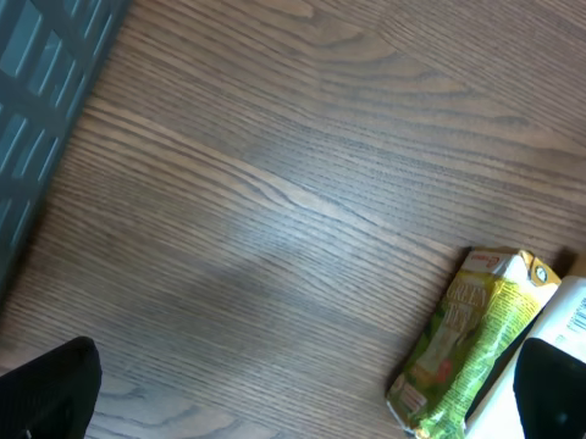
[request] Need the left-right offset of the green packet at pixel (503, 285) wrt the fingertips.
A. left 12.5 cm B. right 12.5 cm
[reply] B. right 12.5 cm
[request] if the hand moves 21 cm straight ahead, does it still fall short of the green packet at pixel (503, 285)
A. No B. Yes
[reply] A. No
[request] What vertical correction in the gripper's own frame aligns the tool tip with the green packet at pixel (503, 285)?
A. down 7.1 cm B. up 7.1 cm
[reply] A. down 7.1 cm
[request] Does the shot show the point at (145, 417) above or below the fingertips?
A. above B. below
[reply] B. below
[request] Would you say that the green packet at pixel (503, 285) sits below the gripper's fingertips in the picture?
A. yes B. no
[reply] B. no
